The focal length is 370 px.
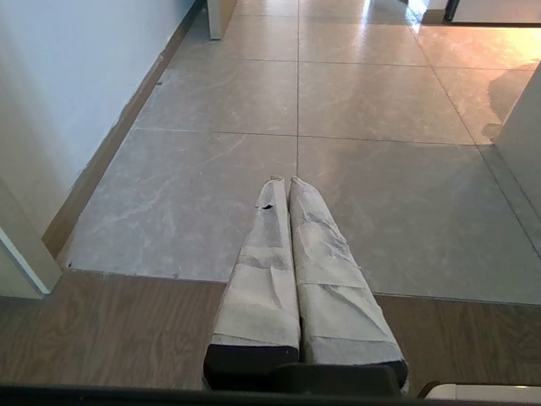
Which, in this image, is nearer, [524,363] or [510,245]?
[524,363]

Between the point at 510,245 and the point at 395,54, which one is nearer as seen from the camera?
the point at 510,245

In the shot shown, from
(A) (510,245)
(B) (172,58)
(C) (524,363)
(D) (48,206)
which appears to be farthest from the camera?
(B) (172,58)

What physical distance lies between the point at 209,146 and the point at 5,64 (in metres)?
0.620

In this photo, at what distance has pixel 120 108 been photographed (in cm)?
123.6

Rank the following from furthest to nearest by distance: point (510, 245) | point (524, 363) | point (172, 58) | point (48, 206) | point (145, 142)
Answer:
point (172, 58), point (145, 142), point (510, 245), point (48, 206), point (524, 363)

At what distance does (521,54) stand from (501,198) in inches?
45.30

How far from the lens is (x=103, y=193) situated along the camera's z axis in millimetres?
1049

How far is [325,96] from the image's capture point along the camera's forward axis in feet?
4.899

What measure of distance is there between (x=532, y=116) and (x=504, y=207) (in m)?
0.282

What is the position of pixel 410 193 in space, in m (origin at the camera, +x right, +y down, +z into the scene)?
(0.407, -0.028, 1.097)

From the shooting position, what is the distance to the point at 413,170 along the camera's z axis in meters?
1.171

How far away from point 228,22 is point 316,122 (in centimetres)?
109.8

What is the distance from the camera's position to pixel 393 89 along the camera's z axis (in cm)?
154.5

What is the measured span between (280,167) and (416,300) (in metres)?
0.549

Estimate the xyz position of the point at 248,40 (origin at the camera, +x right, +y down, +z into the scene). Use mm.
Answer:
(-120, -836, 1891)

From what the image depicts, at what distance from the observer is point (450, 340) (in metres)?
0.775

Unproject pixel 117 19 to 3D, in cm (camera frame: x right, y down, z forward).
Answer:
(-50.4, -60.1, 117.9)

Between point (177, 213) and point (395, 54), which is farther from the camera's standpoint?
point (395, 54)

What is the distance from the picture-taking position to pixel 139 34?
1.365 m

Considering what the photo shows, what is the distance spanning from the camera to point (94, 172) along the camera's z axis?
1.053 metres

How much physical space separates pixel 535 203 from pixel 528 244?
6.34 inches

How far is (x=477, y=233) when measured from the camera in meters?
0.989
